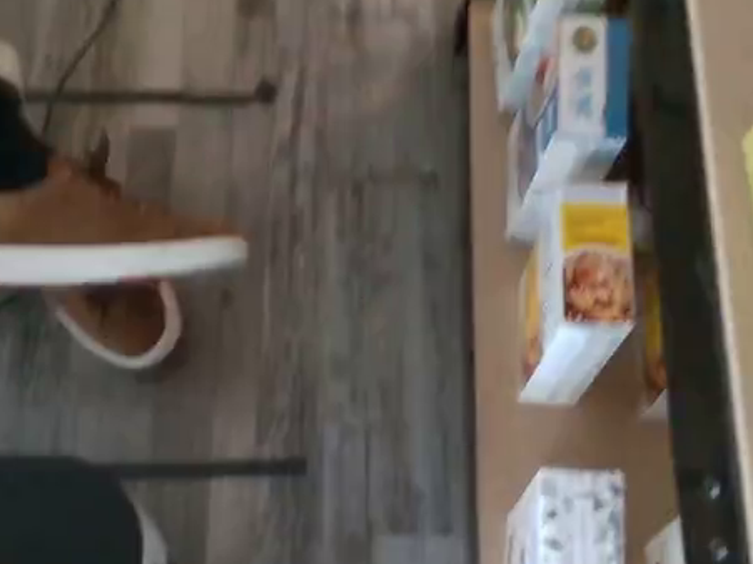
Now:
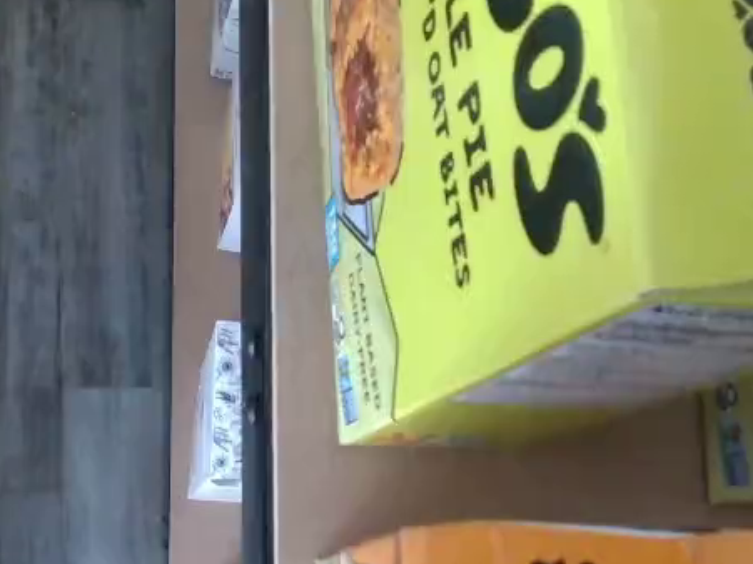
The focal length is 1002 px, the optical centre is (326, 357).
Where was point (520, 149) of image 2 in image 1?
out of view
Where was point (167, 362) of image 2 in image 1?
[469, 512]
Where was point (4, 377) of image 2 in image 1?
[320, 524]
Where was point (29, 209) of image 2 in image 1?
[340, 369]
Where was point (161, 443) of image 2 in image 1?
out of view
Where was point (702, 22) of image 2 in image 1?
out of view
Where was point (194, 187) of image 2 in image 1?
[494, 345]
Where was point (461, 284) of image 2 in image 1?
out of view
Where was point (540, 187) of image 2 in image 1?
out of view
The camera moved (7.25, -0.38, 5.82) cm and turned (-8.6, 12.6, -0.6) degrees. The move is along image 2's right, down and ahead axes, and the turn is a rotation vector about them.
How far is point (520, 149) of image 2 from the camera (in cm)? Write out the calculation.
Same point in image 1: out of view, so can't triangulate
Depth ~ 16.4 cm
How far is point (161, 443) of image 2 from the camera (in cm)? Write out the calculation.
Same point in image 1: out of view, so can't triangulate
Depth ~ 98.0 cm
